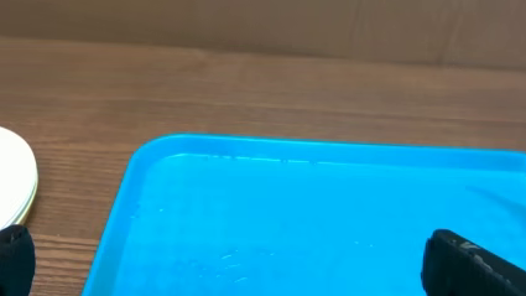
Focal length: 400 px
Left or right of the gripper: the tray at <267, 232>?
right
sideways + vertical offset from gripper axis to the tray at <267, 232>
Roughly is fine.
right: 3 centimeters and down: 15 centimeters
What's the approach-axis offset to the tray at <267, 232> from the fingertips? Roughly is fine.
16 centimeters
